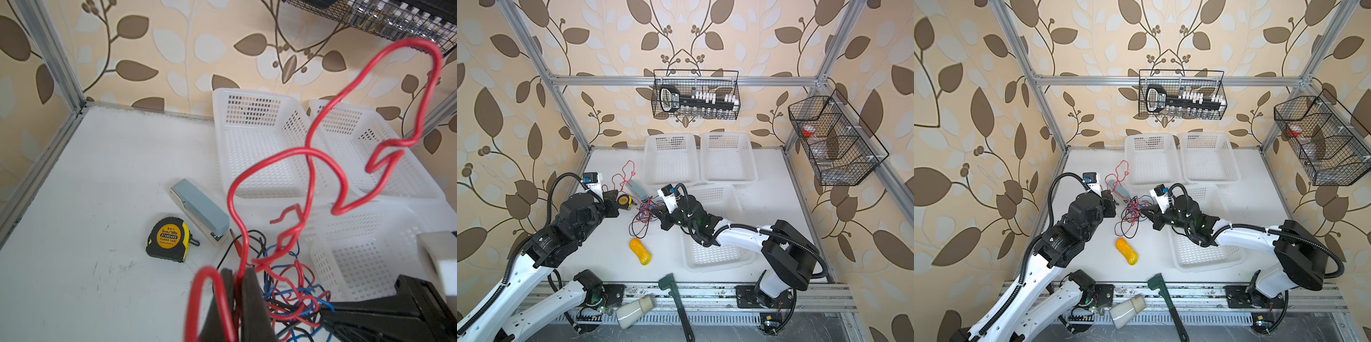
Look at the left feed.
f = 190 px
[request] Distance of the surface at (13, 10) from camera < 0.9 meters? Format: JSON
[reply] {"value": true}
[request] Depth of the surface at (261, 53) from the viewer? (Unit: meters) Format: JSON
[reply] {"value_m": 0.507}
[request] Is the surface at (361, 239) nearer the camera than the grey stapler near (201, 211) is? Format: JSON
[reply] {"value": false}
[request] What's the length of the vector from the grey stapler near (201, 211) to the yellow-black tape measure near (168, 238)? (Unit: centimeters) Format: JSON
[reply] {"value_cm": 7.2}
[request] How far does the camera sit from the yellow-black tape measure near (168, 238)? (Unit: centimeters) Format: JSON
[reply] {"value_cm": 34.9}
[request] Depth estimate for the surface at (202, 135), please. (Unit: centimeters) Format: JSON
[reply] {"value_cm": 56.8}
